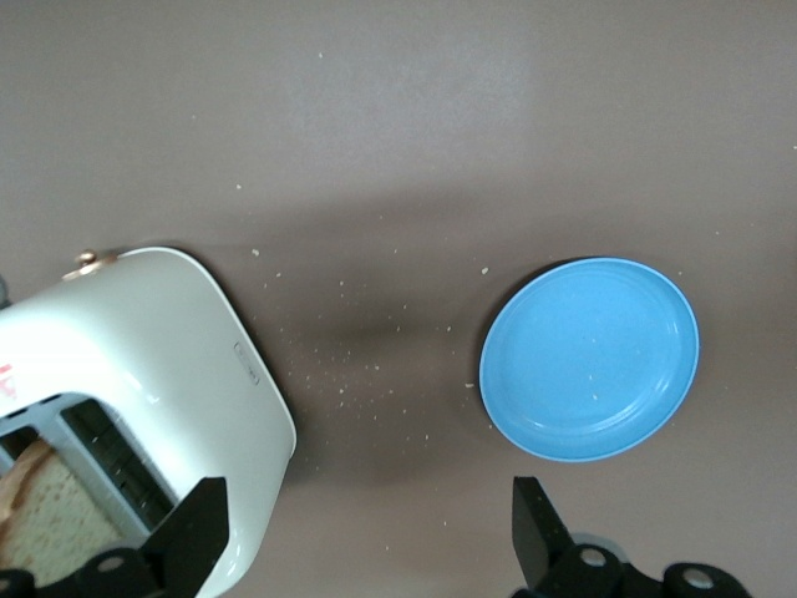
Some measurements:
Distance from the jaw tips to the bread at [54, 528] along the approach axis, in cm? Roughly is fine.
10 centimetres
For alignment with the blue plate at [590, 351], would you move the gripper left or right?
right
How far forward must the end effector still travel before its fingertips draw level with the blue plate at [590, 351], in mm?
281 millimetres
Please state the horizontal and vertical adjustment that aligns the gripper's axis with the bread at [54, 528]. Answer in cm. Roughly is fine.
left: 19 centimetres, down: 7 centimetres
